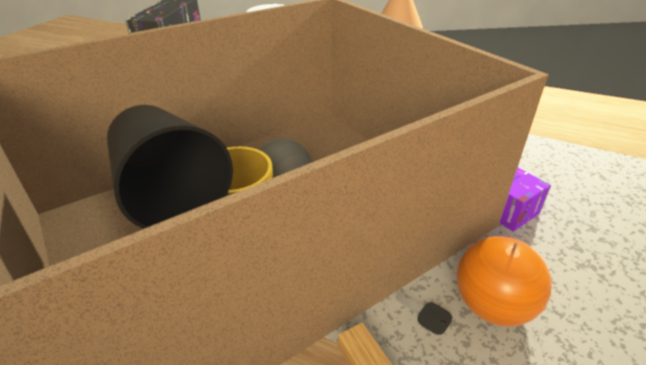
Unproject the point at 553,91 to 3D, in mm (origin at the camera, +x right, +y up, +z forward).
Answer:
(385, 153, 697)

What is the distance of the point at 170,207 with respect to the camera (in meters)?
0.35

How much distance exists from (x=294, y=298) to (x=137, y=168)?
0.650 ft

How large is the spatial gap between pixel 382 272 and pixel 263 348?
0.11 meters

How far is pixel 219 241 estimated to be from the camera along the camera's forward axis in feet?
0.73

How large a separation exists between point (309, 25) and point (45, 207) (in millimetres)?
367

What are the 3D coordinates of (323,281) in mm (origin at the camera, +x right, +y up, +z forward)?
(0, -70, 301)

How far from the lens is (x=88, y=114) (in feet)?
1.42

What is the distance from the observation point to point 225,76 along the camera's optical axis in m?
0.50

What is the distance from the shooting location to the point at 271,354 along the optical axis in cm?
31.0

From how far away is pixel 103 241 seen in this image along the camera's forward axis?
42.4cm

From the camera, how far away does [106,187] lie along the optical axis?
0.48 metres

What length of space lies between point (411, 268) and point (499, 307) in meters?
0.08

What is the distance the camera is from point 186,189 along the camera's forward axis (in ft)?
1.20

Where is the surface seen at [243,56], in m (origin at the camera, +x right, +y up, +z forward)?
(-0.095, 0.150, 0.498)

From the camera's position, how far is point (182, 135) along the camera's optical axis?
1.259 ft

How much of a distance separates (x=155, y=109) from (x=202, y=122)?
0.16m

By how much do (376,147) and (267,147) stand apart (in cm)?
20.7

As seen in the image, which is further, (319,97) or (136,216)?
(319,97)
